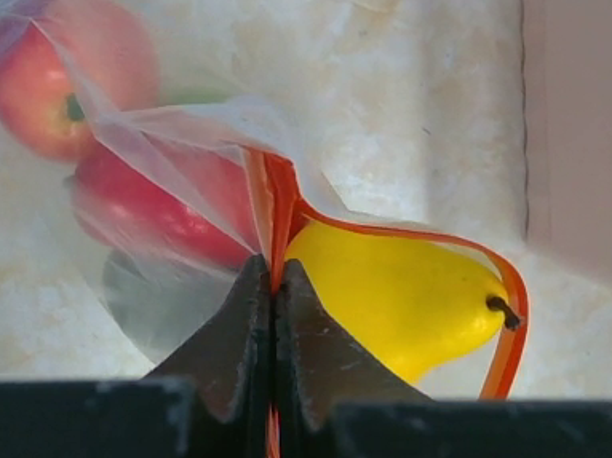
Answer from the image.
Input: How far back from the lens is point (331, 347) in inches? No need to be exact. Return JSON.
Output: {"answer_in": 4}
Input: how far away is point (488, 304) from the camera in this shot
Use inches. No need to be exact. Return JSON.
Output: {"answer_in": 9}
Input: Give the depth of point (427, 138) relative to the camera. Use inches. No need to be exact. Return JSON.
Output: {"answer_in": 18}
